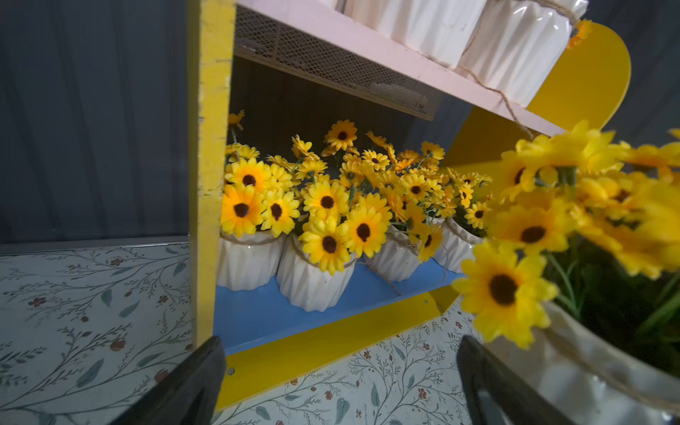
farther one between the held pot seen at (588, 367) and the surface at (274, 159)	the surface at (274, 159)
farther one between the surface at (570, 149) and the surface at (183, 232)	the surface at (183, 232)
farther one between the surface at (196, 375) and the surface at (182, 192)	the surface at (182, 192)
farther one between the surface at (498, 378) and the surface at (162, 316)	the surface at (162, 316)
estimated 3D distance, the held pot seen at (588, 367) to the surface at (196, 375)	16.4cm
the surface at (498, 378)–the surface at (274, 159) distance	25.7cm
real distance the surface at (162, 316) to the surface at (183, 232)	19.9cm
